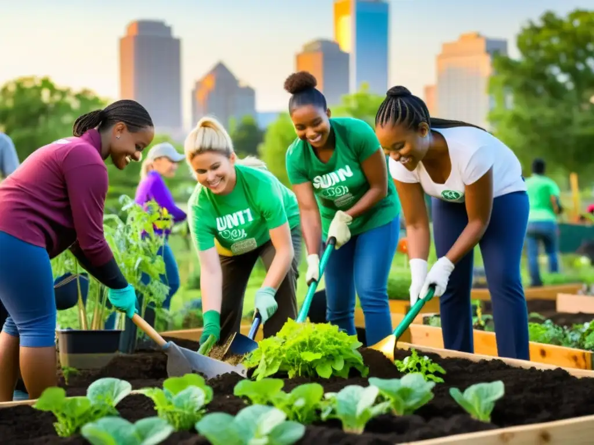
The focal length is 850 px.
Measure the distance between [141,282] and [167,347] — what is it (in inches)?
42.5

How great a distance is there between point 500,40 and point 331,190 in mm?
13069

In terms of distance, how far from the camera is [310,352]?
300 centimetres

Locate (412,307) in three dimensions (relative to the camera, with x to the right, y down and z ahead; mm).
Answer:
(473, 351, 3490)

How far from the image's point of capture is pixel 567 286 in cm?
824

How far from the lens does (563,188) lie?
51.4 ft

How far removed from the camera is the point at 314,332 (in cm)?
308

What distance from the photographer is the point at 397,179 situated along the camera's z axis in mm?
3699

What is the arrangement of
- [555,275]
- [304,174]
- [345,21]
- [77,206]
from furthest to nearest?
[345,21] → [555,275] → [304,174] → [77,206]

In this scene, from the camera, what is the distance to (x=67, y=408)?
232cm

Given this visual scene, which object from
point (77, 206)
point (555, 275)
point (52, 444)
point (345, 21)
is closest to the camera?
point (52, 444)

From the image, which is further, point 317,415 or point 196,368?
point 196,368

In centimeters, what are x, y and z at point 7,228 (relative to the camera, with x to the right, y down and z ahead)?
(-102, 2, 300)

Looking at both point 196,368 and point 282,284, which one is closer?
point 196,368

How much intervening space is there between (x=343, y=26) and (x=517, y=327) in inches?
361

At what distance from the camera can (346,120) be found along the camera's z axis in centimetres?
406

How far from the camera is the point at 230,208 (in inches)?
153

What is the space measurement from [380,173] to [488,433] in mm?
2001

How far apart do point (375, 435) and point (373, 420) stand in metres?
0.21

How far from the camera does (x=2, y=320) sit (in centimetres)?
407

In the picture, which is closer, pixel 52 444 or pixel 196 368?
pixel 52 444

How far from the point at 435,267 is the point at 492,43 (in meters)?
13.4

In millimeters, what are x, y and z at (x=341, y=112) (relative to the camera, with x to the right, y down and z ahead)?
(748, -1829, 14141)
